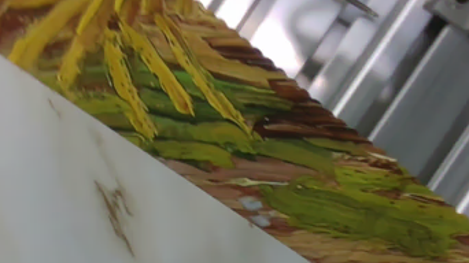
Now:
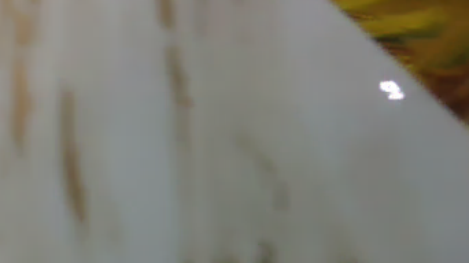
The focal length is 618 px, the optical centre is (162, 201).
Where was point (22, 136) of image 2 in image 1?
out of view
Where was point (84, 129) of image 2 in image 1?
out of view
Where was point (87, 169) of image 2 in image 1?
out of view
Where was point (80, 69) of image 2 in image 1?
out of view
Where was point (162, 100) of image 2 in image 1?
out of view
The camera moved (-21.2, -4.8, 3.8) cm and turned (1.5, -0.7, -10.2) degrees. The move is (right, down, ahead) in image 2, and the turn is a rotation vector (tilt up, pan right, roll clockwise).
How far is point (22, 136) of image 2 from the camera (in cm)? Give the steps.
In image 1: out of view, so can't triangulate
Depth by eye ~ 31.7 cm
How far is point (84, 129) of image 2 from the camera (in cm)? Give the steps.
In image 1: out of view, so can't triangulate
Depth by eye ~ 31.4 cm
